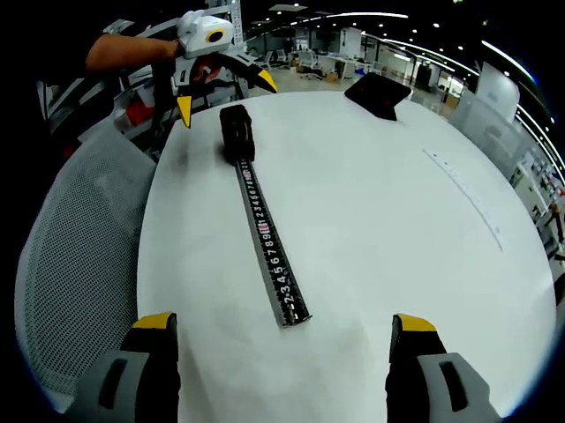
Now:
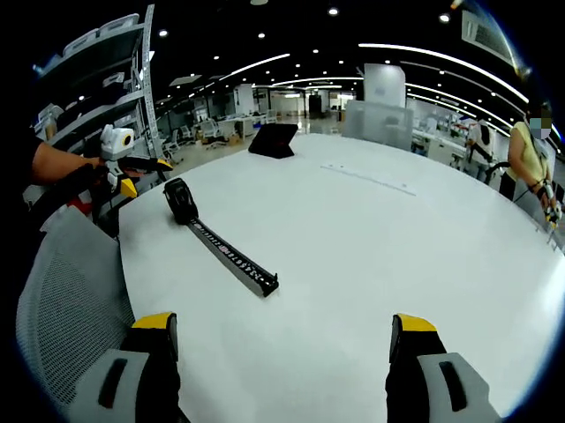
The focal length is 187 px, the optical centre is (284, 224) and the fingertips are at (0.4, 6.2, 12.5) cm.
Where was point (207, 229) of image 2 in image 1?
[256, 184]
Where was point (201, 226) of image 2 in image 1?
[251, 177]
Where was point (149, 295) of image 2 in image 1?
[172, 249]
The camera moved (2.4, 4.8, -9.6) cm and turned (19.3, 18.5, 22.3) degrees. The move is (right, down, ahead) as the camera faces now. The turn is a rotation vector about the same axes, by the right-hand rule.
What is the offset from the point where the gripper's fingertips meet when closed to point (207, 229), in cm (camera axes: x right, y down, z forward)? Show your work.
In image 1: (256, 184)
Lens distortion: small
Corrected for the turn = (256, 184) rotated by (-19.3, -18.5, -22.3) degrees = (188, 274)
Shift in y = 274 − 229 = 45 px
Pixels from centre = 274 − 224 = 50 px
Depth = (focal length × move down − pixels from centre × move ahead) / shift = (187 × 4.8 − 50 × (-9.6)) / 45 = (897.6 − (-480)) / 45 = 1377.6 / 45 = 30.6 cm
Right of the camera ≈ -13.4 cm
Down from the camera ≈ 0.9 cm
Offset = (right, down, depth) − fingertips = (-13.4, 0.9, 30.6) − (0.4, 6.2, 12.5) = (-13.8, -5.3, 18.1) cm
Between the fingers? no
